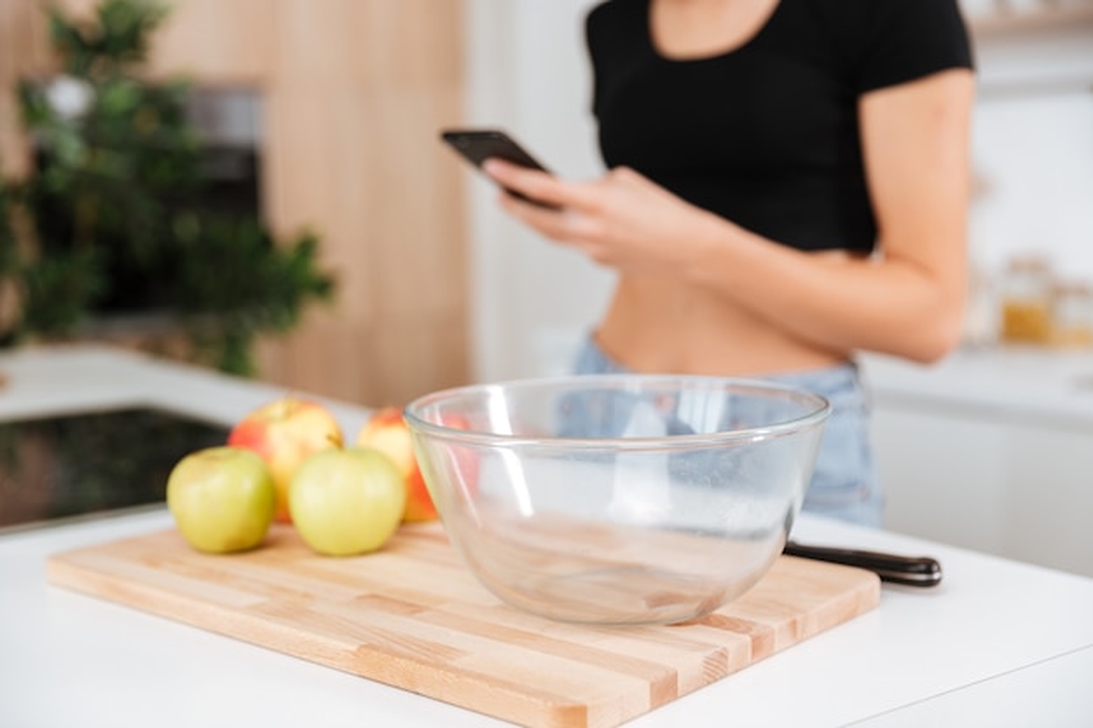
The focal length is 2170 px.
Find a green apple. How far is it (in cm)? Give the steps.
Position in the image: (346, 500)
Endpoints: (292, 517), (402, 482)
Apparent size = √((402 - 292)² + (517 - 482)²) = 115 px
Actual size ≈ 7.1 cm
Distance from the camera = focal length × actual size / apparent size = 2170 × 7.1 / 115 = 134.0 cm
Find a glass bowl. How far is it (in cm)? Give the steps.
Position in the image: (617, 489)
Endpoints: (428, 486), (805, 486)
Apparent size = 805 - 428 = 377 px
Actual size ≈ 20.8 cm
Distance from the camera = focal length × actual size / apparent size = 2170 × 20.8 / 377 = 119.7 cm
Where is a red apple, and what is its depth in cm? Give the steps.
Position in the image: (287, 440)
Endpoints: (274, 519), (309, 400)
Apparent size = √((309 - 274)² + (519 - 400)²) = 124 px
Actual size ≈ 8.1 cm
Distance from the camera = focal length × actual size / apparent size = 2170 × 8.1 / 124 = 141.8 cm
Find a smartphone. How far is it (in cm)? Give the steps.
Position in the image: (493, 149)
Endpoints: (446, 130), (556, 206)
Apparent size = √((556 - 446)² + (206 - 130)²) = 134 px
Actual size ≈ 9.5 cm
Distance from the camera = focal length × actual size / apparent size = 2170 × 9.5 / 134 = 153.8 cm
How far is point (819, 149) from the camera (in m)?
1.66
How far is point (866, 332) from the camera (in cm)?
161.9
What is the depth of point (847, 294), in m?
1.59
